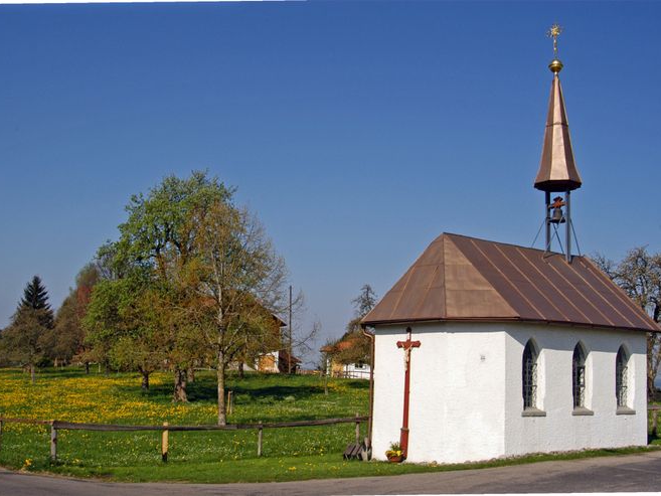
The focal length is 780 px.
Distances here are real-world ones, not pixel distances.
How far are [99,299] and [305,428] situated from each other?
19300mm

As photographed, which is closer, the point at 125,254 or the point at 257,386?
the point at 125,254

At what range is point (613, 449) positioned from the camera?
2256 cm

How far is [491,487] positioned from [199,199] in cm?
3065

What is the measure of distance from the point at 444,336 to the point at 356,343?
1510 inches

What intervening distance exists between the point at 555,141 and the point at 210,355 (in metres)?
16.5

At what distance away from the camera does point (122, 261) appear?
1716 inches

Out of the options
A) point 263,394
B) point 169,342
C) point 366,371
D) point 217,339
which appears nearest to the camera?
point 217,339

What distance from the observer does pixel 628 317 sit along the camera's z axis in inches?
966

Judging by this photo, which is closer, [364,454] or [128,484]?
[128,484]

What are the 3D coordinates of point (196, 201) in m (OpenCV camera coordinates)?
(-7.33, -2.53, 42.96)

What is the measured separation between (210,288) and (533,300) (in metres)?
15.2

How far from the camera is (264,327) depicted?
107 feet

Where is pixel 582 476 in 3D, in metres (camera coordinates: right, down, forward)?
(5.44, 4.94, 16.96)

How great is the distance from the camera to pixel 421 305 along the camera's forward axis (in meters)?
20.7

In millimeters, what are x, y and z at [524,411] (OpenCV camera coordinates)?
(5016, 4238, 20272)

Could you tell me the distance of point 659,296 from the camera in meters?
51.8

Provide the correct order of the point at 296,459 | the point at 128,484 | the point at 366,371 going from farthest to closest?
the point at 366,371
the point at 296,459
the point at 128,484

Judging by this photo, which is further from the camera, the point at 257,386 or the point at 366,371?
the point at 366,371

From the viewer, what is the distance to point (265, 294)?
32.4m

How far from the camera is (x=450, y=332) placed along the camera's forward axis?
65.6ft

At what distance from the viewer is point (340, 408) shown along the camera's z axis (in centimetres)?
3863

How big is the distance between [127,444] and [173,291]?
15748 mm
